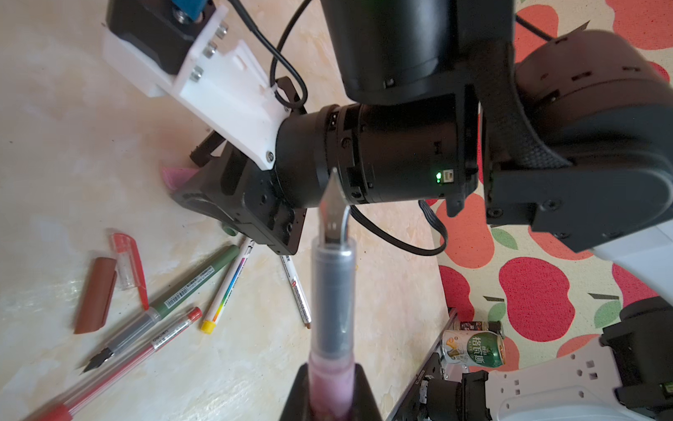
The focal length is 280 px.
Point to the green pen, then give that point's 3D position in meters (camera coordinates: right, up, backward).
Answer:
(186,290), at (-0.113, -0.056, -0.205)

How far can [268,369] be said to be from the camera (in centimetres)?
26.0

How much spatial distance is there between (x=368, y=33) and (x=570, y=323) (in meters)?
0.785

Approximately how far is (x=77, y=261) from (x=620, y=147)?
0.276 m

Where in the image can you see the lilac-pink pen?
(331,310)

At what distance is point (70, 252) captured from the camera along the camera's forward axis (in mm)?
165

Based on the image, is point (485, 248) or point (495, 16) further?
point (485, 248)

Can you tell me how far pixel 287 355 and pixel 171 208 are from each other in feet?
0.568

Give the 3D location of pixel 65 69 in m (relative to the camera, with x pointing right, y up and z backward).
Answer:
(-0.179, 0.087, -0.181)

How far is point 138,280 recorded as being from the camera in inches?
7.38

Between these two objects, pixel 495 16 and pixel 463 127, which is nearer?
pixel 495 16

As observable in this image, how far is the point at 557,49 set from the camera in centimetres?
14.0

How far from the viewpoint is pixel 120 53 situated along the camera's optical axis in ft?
0.395

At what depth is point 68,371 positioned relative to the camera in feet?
0.505

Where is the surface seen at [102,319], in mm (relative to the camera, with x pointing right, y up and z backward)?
(-144, -63, -166)

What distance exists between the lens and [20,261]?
0.485ft

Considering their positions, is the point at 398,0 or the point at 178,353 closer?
the point at 398,0

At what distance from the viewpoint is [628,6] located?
1.817 feet

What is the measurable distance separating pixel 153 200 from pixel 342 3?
187mm
